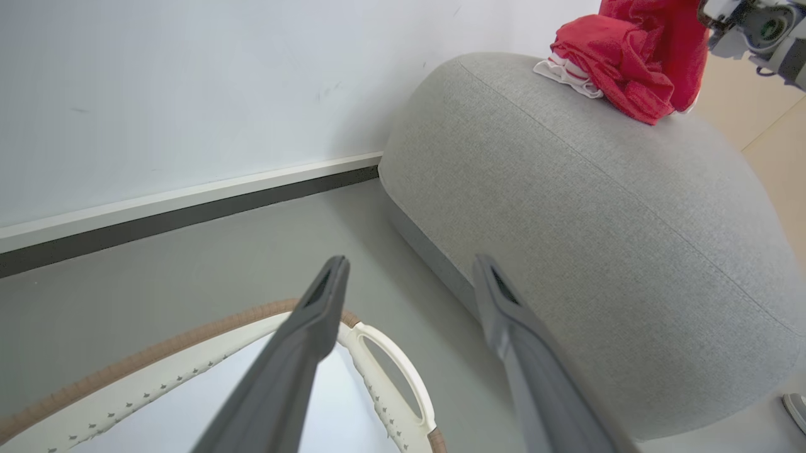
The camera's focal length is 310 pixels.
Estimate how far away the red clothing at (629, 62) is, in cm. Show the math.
Physical size: about 14.6 cm
Edge pixels: (572, 62), (705, 62)
Size in the image = 705 - 572 = 133 px
Distance from the camera = focal length * physical size / size in the image = 310 * 14.6 / 133 = 34.0 cm
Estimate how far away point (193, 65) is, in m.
0.329
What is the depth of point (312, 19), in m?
0.378
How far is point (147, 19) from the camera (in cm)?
27.5
